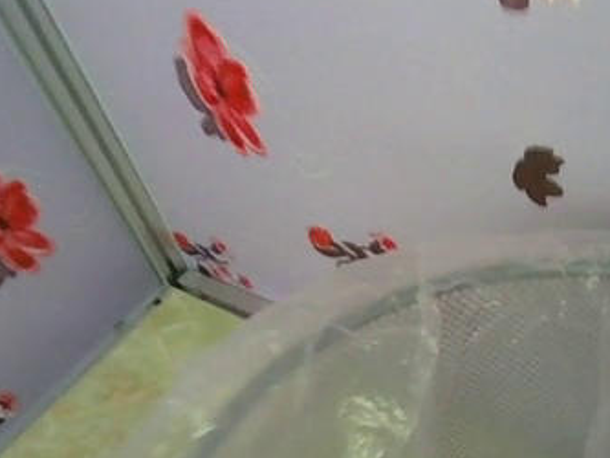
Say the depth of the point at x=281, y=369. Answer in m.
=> 0.274 m
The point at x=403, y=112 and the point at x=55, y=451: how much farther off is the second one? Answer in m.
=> 0.198 m
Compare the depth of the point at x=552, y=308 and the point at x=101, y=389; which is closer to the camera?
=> the point at x=552, y=308
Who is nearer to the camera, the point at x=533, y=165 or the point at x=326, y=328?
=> the point at x=326, y=328
